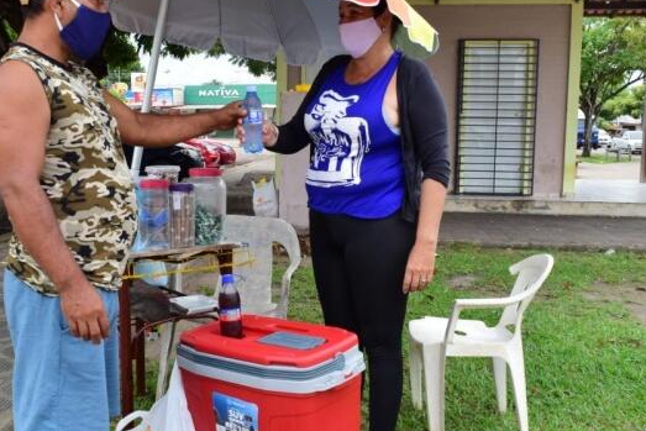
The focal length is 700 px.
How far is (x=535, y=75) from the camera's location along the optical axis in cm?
1106

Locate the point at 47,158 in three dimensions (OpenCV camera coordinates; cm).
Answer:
(-81, -17, 200)

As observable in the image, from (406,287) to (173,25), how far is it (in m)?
2.02

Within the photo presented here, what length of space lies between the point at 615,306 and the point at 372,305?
3.86 m

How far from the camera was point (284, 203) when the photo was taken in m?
8.36

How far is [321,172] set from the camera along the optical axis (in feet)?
9.22

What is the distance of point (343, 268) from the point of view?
9.54ft

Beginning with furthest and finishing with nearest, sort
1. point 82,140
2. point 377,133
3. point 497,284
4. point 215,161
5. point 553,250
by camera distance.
point 215,161, point 553,250, point 497,284, point 377,133, point 82,140

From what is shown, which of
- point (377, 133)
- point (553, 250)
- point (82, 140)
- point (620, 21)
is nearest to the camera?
point (82, 140)

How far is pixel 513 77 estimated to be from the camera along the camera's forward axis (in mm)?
11076

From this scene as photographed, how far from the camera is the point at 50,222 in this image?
1.93m

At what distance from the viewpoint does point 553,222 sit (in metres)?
10.2

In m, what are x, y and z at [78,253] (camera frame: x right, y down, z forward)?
(-0.74, 0.12, 2.07)

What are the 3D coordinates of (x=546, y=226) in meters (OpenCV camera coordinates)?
(3.05, 0.15, 9.91)

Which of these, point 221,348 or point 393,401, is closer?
point 221,348

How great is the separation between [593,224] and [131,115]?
29.1ft

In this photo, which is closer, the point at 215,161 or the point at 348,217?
the point at 348,217

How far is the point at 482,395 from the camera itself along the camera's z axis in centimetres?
390

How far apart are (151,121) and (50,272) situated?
2.91 feet

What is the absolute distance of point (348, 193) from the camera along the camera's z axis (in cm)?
275

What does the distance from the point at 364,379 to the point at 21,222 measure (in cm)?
244

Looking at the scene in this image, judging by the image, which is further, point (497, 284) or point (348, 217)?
point (497, 284)

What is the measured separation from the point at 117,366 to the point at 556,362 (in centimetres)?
293
